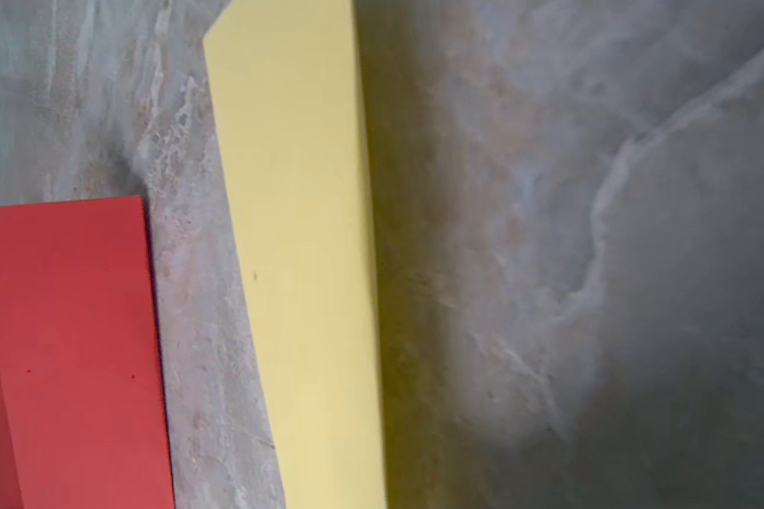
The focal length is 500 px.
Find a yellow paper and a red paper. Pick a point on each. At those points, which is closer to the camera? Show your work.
Yellow paper: pixel (282, 43), depth ≈ 11.3 cm
Red paper: pixel (65, 252), depth ≈ 18.1 cm
Compare the depths: 11.3 < 18.1
Closer to the camera: yellow paper
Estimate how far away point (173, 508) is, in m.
0.191
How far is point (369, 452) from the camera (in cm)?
11.0
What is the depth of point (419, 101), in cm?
9.4
